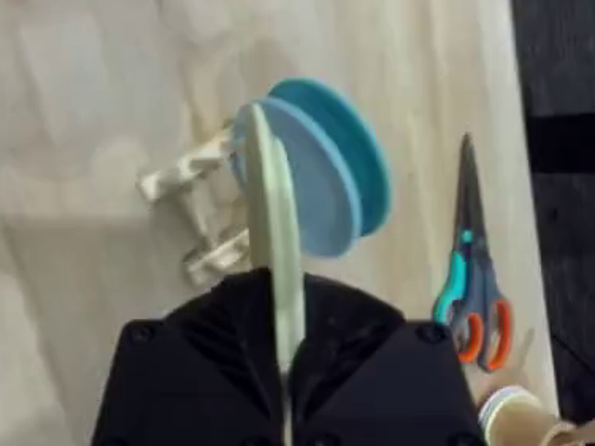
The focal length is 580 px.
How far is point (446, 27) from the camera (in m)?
0.489
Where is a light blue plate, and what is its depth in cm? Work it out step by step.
Location: (329, 215)
Edges: (295, 106), (340, 254)
Size in the image = √((340 - 295)² + (254 - 106)²) = 155 px
Physical size ≈ 9.8 cm
Distance from the camera = focal length × physical size / size in the image = 580 × 9.8 / 155 = 36.7 cm
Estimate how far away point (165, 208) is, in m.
0.404
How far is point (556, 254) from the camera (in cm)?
195.6
